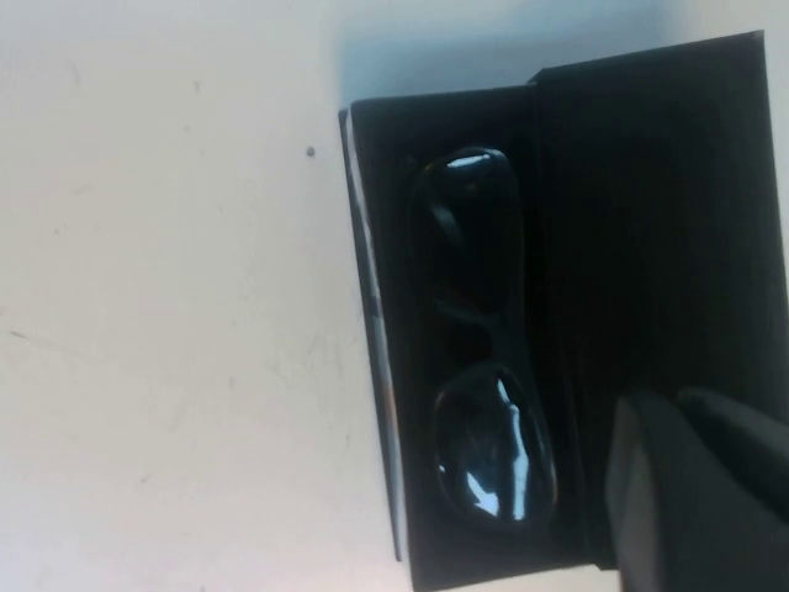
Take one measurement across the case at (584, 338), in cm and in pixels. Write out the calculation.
Actual size ≈ 16.9 cm
Edges: (550, 68), (613, 566)
Size in the image = √((613 - 550)² + (566 - 68)²) = 502 px
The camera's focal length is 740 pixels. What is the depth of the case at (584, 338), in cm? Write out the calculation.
Depth = focal length · actual size / size in the image = 740 · 16.9 / 502 = 24.9 cm
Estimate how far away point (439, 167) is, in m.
0.25
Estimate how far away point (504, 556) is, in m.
0.25
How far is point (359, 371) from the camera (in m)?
0.28
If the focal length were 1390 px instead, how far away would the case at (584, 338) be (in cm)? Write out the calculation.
Depth = focal length · actual size / size in the image = 1390 · 16.9 / 502 = 46.8 cm
